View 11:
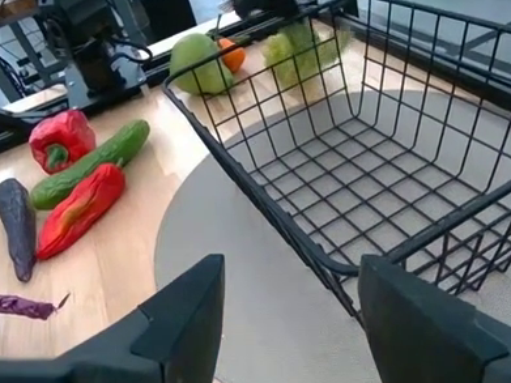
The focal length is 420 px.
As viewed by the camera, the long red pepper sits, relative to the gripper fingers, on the left.
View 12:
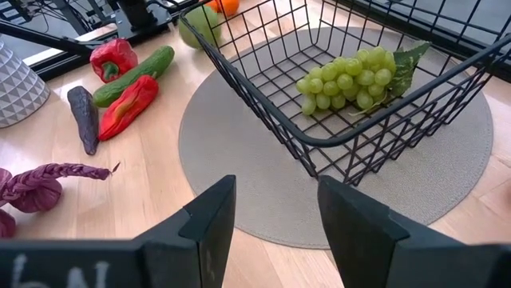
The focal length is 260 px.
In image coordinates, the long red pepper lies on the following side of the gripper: left.
